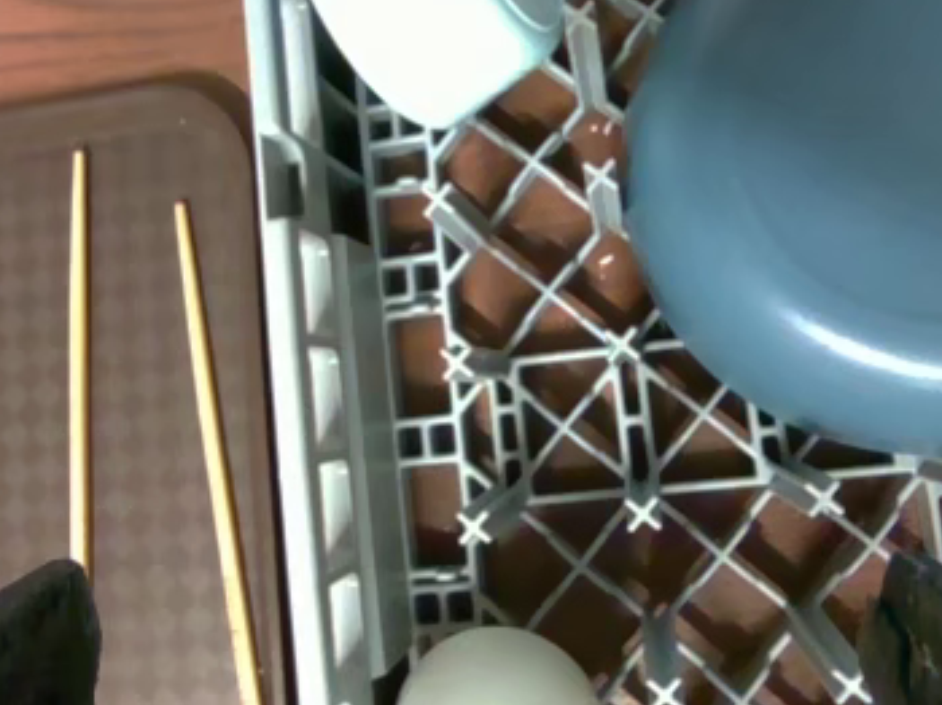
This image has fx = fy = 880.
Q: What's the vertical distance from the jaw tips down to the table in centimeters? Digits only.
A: 26.4
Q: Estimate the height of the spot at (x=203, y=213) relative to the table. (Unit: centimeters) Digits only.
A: 0.0
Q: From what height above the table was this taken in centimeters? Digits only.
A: 36.1
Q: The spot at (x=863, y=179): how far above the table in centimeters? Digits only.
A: 10.0
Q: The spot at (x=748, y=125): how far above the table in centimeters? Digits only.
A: 9.8
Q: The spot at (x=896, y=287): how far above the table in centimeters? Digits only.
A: 9.8
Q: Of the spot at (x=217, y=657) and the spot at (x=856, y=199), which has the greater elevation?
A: spot at (x=856, y=199)
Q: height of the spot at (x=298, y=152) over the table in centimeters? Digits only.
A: 8.3
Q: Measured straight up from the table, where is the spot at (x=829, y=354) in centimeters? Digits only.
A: 9.2
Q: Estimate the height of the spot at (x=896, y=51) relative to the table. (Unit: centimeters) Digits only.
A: 10.3
